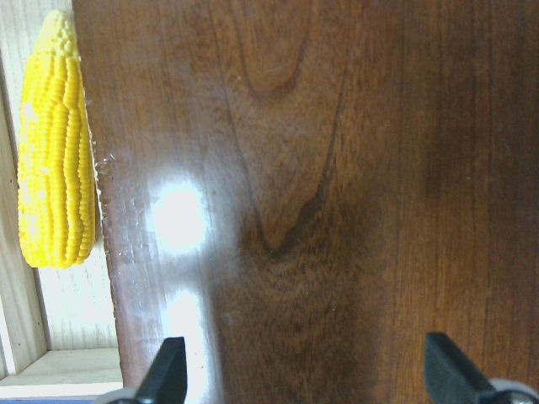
> Should the end effector go left or right so it's aligned with the corn at <55, 147>?
Left.
> How much more must the gripper move forward for its fingers to be level with the corn at <55, 147>? No need to be exact.
0.11 m.
